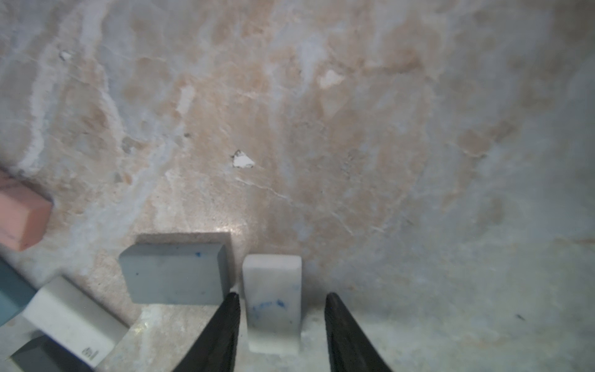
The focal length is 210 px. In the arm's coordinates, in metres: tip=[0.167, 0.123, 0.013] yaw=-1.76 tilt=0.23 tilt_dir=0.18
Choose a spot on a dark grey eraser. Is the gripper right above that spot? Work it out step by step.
Dark grey eraser: pixel (174, 274)
Going straight down, the gripper lands at: (285, 305)
Offset right in the image ~ -0.047 m
Offset up in the image ~ 0.015 m
Image right, in the arm's axes = (cos(yaw), sin(yaw)) = (cos(-1.76), sin(-1.76)) = (-0.188, -0.982)
Image up, in the arm's axes = (-sin(yaw), cos(yaw)) = (0.982, -0.188)
Move = offset right * image right + offset up * image up = -0.047 * (-0.188, -0.982) + 0.015 * (0.982, -0.188) = (0.024, 0.043) m
Target = tip + move = (0.167, 0.123) + (0.024, 0.043) = (0.191, 0.166) m
Distance to move = sqrt(0.024**2 + 0.043**2) = 0.049 m
Lined up (within 0.02 m)? 0.049 >= 0.02, so no
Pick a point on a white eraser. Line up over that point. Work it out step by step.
White eraser: pixel (271, 273)
Going straight down, the gripper lands at: (285, 305)
Offset right in the image ~ -0.005 m
Offset up in the image ~ 0.017 m
Image right, in the arm's axes = (cos(yaw), sin(yaw)) = (cos(-1.76), sin(-1.76)) = (-0.188, -0.982)
Image up, in the arm's axes = (-sin(yaw), cos(yaw)) = (0.982, -0.188)
Move = offset right * image right + offset up * image up = -0.005 * (-0.188, -0.982) + 0.017 * (0.982, -0.188) = (0.018, 0.002) m
Target = tip + move = (0.167, 0.123) + (0.018, 0.002) = (0.185, 0.125) m
Distance to move = sqrt(0.018**2 + 0.002**2) = 0.018 m
Lined up before the move (within 0.02 m)? 0.018 < 0.02, so yes
